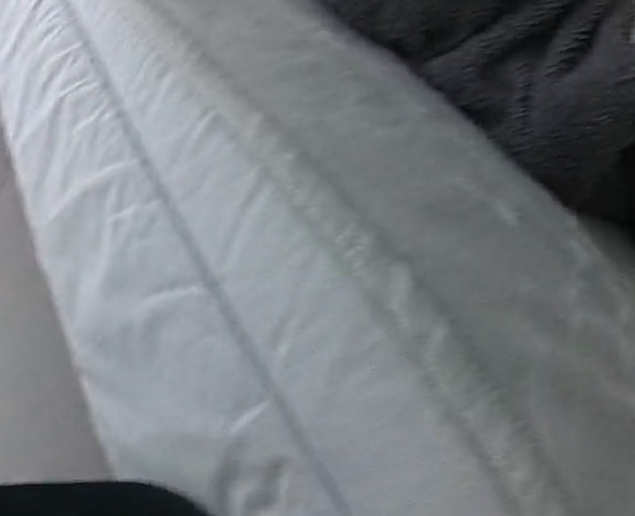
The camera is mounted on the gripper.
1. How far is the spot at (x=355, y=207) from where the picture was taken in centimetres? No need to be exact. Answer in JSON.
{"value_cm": 23}
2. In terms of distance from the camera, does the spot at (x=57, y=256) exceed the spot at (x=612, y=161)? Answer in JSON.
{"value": true}
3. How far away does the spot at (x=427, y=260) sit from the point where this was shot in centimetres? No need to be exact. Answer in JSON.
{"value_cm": 22}
